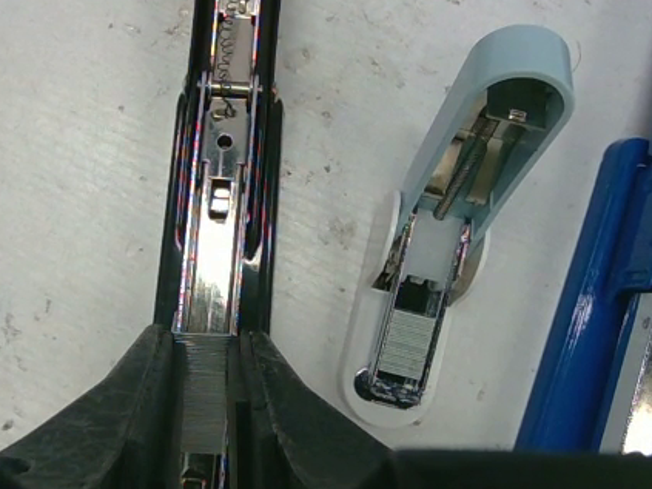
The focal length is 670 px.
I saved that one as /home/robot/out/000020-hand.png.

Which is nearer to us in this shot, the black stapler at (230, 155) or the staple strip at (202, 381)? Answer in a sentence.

Depth-wise, of the black stapler at (230, 155) and the staple strip at (202, 381), the nearer is the staple strip.

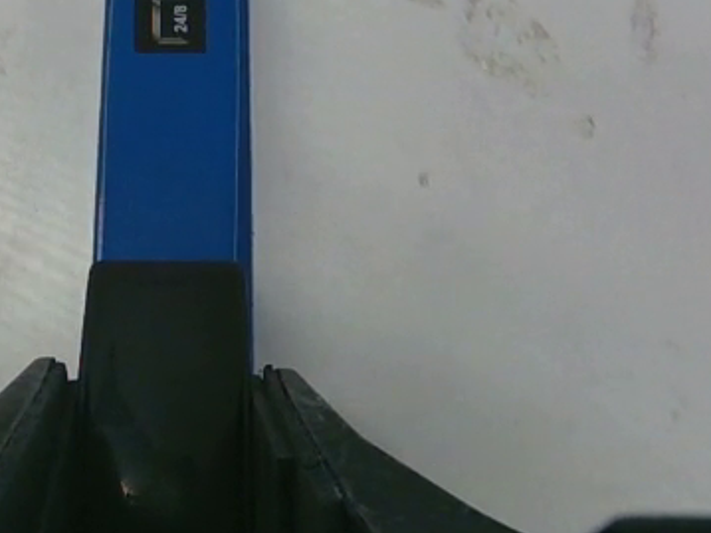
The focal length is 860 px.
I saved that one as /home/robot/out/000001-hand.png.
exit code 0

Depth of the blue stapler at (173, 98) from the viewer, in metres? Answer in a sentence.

The estimated depth of the blue stapler at (173, 98) from the camera is 0.146m.

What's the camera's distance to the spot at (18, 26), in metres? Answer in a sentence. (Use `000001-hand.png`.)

The range from the camera to the spot at (18, 26) is 0.187m.

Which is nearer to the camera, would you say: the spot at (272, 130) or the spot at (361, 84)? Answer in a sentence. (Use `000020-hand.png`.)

Of the spot at (361, 84) and the spot at (272, 130), the one nearer the lens is the spot at (272, 130).

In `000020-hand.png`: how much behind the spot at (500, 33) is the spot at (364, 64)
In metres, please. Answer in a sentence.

Behind the spot at (500, 33), at a greater camera distance, sits the spot at (364, 64), by 0.063m.

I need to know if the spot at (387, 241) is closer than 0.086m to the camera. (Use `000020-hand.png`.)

no

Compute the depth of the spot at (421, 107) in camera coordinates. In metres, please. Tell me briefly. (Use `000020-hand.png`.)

The spot at (421, 107) is at a depth of 0.213m.

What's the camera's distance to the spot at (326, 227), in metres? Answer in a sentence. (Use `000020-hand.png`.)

The camera's distance to the spot at (326, 227) comes out to 0.206m.

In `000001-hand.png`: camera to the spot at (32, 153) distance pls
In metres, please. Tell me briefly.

The spot at (32, 153) is at a depth of 0.185m.

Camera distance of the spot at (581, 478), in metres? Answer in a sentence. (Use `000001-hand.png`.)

From where the picture was taken, the spot at (581, 478) is about 0.200m away.

